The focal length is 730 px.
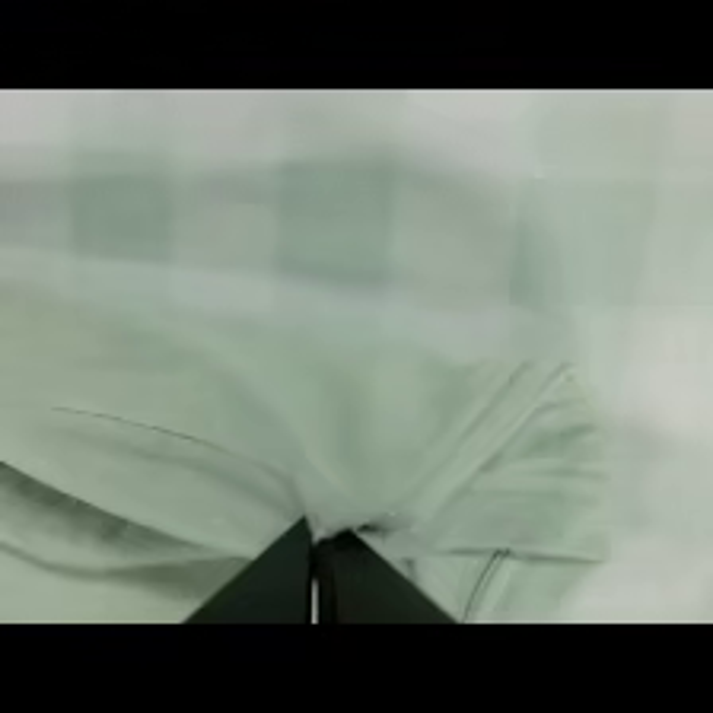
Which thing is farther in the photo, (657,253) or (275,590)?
(657,253)

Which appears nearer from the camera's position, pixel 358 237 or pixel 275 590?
pixel 275 590

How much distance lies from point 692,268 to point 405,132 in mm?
105

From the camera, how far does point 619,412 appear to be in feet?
0.849

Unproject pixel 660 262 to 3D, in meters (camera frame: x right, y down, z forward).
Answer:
(0.117, -0.044, 0.243)

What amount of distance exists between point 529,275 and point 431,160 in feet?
0.172

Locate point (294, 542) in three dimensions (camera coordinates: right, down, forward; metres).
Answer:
(-0.004, 0.035, 0.174)

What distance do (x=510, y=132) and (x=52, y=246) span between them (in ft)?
0.564

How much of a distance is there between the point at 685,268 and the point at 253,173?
0.151 metres

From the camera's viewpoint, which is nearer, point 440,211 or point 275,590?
point 275,590

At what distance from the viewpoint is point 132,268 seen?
0.913ft

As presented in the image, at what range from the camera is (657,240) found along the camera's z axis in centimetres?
24.2

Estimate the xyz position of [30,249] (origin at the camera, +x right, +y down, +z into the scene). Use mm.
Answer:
(-107, -56, 279)

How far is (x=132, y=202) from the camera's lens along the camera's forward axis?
27.4 cm

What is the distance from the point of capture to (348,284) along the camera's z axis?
10.47 inches

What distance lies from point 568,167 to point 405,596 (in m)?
0.166

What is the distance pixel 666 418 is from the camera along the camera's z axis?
25.5 centimetres

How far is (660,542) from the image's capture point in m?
0.267

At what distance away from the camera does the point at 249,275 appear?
0.274 meters

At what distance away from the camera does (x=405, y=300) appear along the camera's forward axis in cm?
26.5
